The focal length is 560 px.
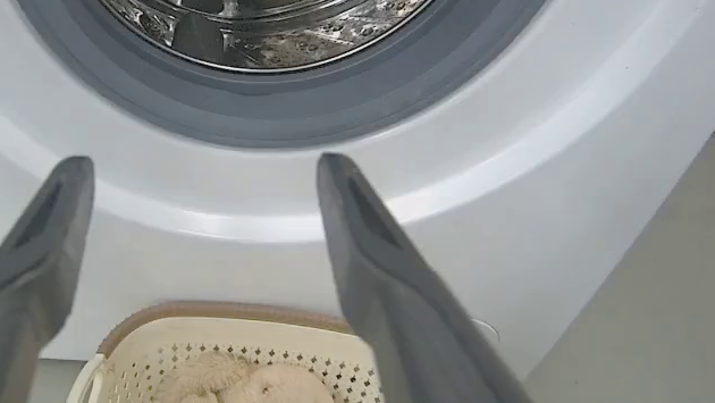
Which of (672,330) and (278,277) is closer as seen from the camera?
(278,277)

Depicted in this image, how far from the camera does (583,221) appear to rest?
472 mm

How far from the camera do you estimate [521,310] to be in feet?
1.800

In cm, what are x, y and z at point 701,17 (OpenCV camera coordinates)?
(19.3, -10.6, 35.9)

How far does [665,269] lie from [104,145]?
765mm

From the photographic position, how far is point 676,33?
366 millimetres

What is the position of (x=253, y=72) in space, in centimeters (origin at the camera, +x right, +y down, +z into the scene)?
(-8.4, -10.5, 44.1)

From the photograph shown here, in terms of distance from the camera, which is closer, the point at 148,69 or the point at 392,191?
the point at 148,69

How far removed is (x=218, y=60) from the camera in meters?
0.433

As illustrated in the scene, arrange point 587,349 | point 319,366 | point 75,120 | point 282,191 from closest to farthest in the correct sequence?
point 75,120
point 282,191
point 319,366
point 587,349

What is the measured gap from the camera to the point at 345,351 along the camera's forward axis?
51.8 cm

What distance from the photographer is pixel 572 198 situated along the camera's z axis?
450 mm

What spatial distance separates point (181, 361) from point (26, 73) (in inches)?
12.01

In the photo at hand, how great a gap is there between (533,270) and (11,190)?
42.0 centimetres

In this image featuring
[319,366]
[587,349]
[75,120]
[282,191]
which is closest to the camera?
[75,120]

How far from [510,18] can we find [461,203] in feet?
0.454

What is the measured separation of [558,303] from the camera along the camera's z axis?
21.55 inches

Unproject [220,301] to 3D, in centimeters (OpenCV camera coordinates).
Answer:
(-12.1, 9.0, 48.7)

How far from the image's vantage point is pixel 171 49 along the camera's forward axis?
1.375 feet

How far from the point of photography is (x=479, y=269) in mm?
497

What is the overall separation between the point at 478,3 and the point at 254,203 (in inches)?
8.36

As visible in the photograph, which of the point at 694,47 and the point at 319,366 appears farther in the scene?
the point at 319,366

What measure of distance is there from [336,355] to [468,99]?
0.259 m
